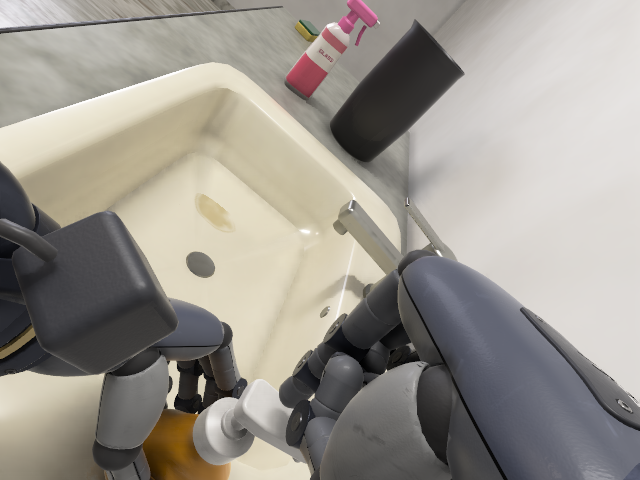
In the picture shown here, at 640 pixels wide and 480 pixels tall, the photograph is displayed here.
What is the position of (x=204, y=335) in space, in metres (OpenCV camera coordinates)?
(-0.064, 0.053, 0.216)

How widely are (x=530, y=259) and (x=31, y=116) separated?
22.99 inches

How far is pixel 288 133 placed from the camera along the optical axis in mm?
751

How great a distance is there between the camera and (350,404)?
0.345 feet

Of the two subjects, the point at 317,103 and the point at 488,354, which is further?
the point at 317,103

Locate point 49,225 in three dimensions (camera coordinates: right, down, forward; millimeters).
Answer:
(-104, -6, 150)

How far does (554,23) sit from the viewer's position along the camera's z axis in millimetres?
1024

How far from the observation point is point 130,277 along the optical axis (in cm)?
7.7

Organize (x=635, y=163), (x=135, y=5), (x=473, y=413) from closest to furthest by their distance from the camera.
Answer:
(x=473, y=413), (x=635, y=163), (x=135, y=5)

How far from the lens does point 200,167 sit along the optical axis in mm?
723

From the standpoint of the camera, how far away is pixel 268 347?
566 millimetres

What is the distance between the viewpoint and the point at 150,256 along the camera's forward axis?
0.54m

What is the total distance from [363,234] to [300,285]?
209 mm

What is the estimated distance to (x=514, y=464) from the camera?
0.07 m

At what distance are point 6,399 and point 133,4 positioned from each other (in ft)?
9.19

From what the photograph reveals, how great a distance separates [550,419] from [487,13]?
89.46 inches

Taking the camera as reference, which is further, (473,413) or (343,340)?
(343,340)

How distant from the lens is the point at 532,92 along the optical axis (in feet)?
2.75

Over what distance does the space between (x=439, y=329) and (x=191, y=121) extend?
672 mm

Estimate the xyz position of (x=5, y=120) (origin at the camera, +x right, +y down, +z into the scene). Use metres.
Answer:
(-0.295, -0.112, 0.366)

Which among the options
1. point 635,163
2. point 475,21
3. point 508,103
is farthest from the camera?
point 475,21

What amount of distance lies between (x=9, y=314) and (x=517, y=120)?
0.89m
